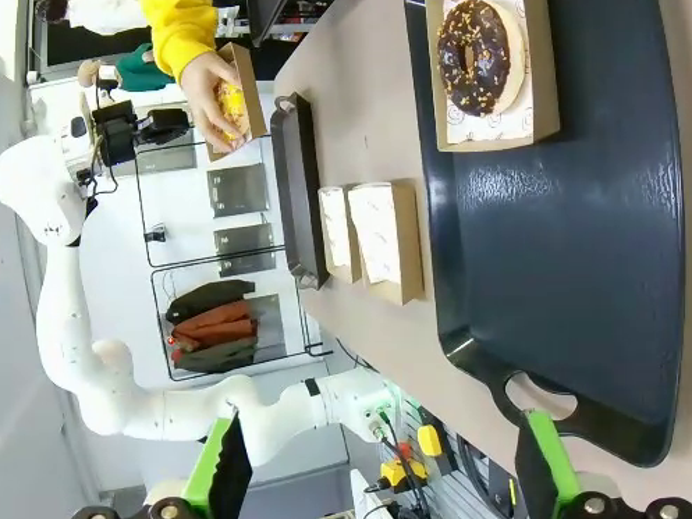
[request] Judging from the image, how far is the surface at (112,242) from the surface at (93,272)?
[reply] approx. 0.30 meters
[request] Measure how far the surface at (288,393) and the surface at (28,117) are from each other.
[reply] approx. 3.89 meters
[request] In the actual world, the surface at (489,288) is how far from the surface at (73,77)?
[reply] approx. 4.39 meters
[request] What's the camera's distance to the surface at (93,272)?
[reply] approx. 3.93 meters
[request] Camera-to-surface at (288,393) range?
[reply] approx. 1.11 meters
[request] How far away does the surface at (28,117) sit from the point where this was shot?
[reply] approx. 3.59 meters
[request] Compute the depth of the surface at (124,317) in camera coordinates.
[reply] approx. 4.05 meters
